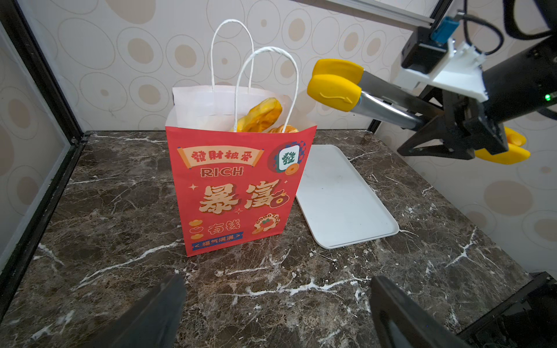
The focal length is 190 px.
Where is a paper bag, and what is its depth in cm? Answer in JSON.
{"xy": [238, 193], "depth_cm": 33.2}
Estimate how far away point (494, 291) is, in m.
0.476
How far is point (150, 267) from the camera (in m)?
0.359
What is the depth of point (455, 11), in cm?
68.6
